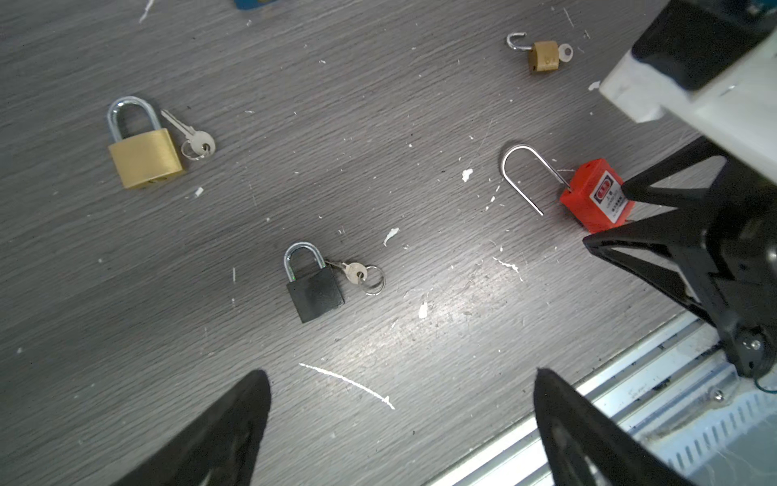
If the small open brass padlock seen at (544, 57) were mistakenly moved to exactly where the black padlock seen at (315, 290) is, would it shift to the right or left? left
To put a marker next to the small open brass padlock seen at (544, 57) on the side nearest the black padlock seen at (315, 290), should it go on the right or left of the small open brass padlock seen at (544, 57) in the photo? left
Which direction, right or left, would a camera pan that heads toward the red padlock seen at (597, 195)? right
